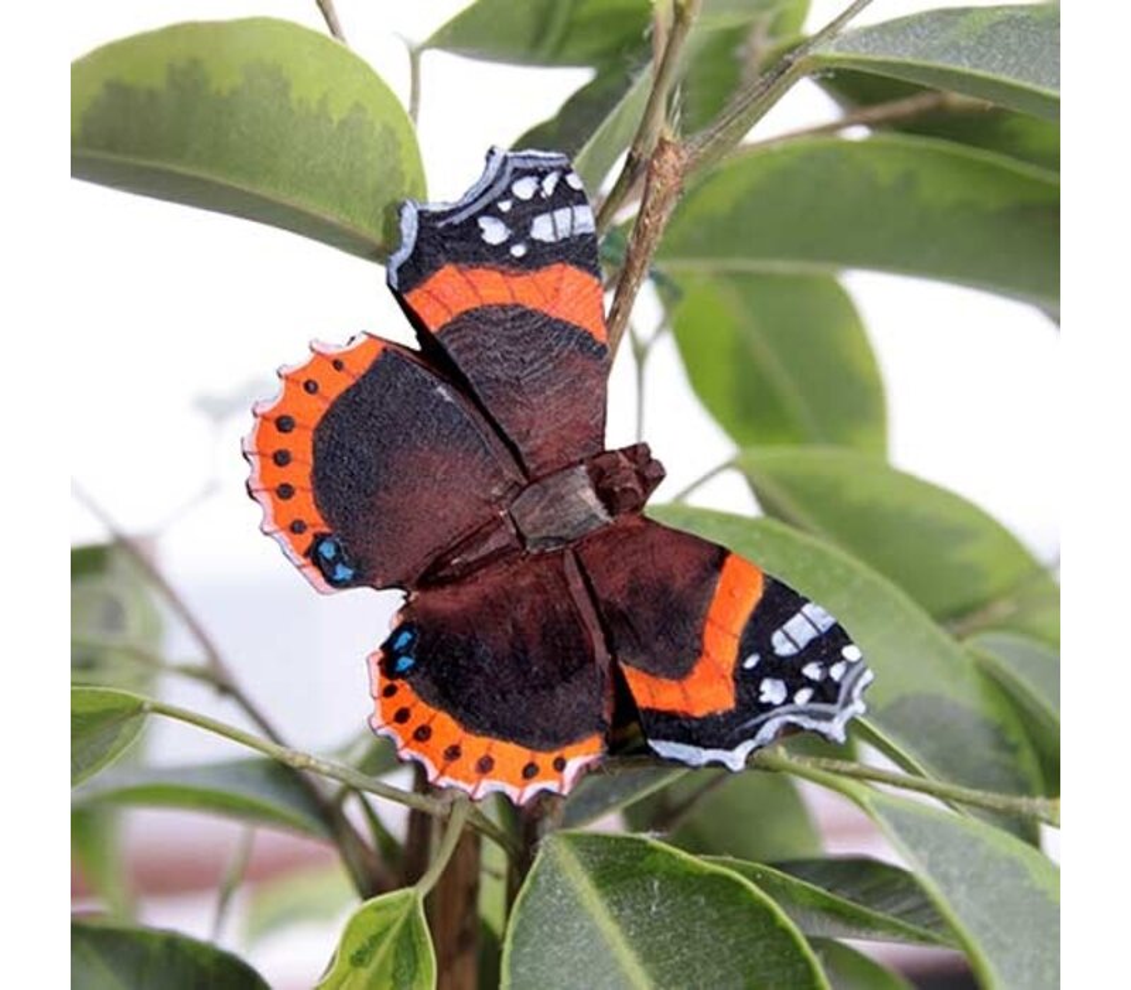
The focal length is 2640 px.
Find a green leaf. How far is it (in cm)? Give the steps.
Position in the image: (872, 214)
Opposite edges: (677, 208), (1056, 222)
Size in the image = √((1056 - 677)² + (222 - 208)²) = 379 px
True size ≈ 6.4 cm
Depth = focal length · true size / size in the image = 2640 · 6.4 / 379 = 44.6 cm
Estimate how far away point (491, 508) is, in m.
0.33
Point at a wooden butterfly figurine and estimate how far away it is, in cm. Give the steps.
Position in the image: (528, 518)
Opposite edges: (403, 207), (680, 761)
Size in the image = √((680 - 403)² + (761 - 207)²) = 619 px
True size ≈ 7.7 cm
Depth = focal length · true size / size in the image = 2640 · 7.7 / 619 = 32.8 cm
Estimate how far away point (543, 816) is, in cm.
35.4
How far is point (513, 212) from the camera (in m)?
0.33
